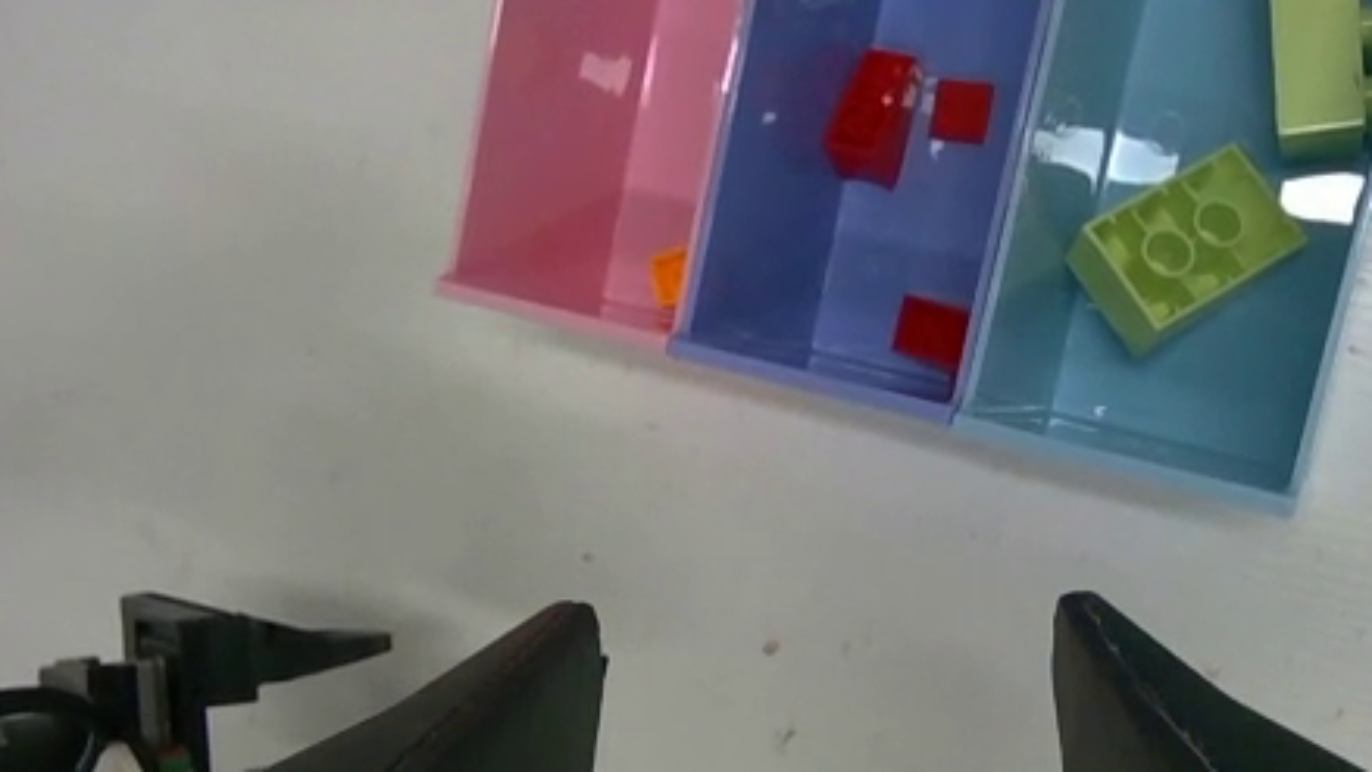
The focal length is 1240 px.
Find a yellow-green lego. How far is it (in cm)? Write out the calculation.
Location: (1151, 260)
Edge pixels: (1097, 303), (1267, 185)
Apparent span = sqrt((1267 - 1097)^2 + (303 - 185)^2) = 207 px
True span ≈ 5.3 cm
Depth = focal length * true span / apparent span = 1240 * 5.3 / 207 = 31.7 cm
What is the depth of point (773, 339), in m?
0.340
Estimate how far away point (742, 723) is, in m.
0.379
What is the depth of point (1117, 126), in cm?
32.6
